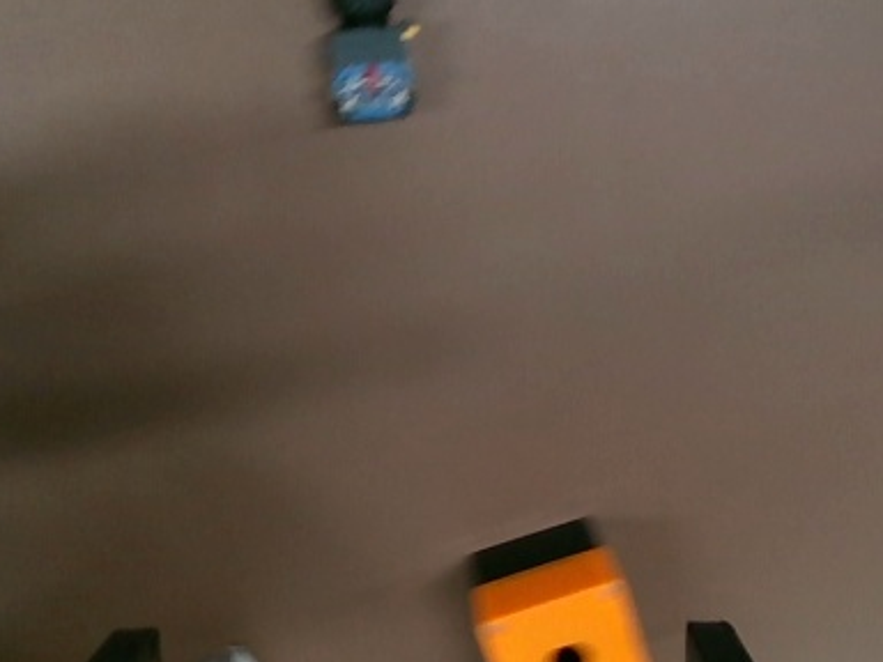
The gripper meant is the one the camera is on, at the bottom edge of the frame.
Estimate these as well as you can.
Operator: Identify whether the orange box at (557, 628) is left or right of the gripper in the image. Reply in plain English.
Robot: The lateral correction needed for the orange box at (557, 628) is to the right.
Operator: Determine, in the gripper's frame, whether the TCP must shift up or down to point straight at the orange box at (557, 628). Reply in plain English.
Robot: For pointing at the orange box at (557, 628), the required vertical shift in the end effector's frame is down.
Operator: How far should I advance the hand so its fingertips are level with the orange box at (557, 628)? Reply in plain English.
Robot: The forward distance from the fingertips along the approach axis to the orange box at (557, 628) is 0.271m.
